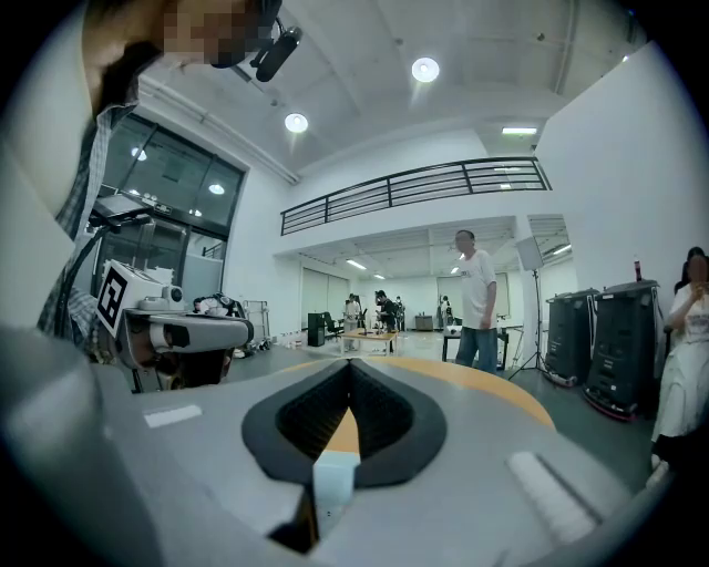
<question>Okay, the spot at column 336, row 330 versus the spot at column 312, row 203: which one's closer to the camera? Reply in plain English.</question>
<answer>That would be the spot at column 312, row 203.</answer>
<question>I'd like the distance from the camera to the spot at column 415, row 207. Measure in m. Reply in plain English.</question>
<answer>Estimated at 2.4 m.</answer>
<question>How far is the spot at column 312, row 203 from the spot at column 411, row 236 (m)? Reply in plain English.</question>
<answer>I get 2.3 m.</answer>
<question>What's the depth to the spot at column 411, row 236 (m)? Reply in plain English.</question>
<answer>About 3.0 m from the camera.</answer>
<question>Which is at less depth: the spot at column 230, row 214 or the spot at column 491, row 162? Reply in plain English.</question>
<answer>Should be the spot at column 491, row 162.</answer>
<question>If I'm looking through this camera, how far away is the spot at column 247, row 269 (m)? Reply in plain English.</question>
<answer>3.2 m, roughly.</answer>
<question>From the spot at column 230, row 214, how far is the spot at column 247, row 269 (m)? Reply in plain English.</question>
<answer>The distance is about 1.3 m.</answer>
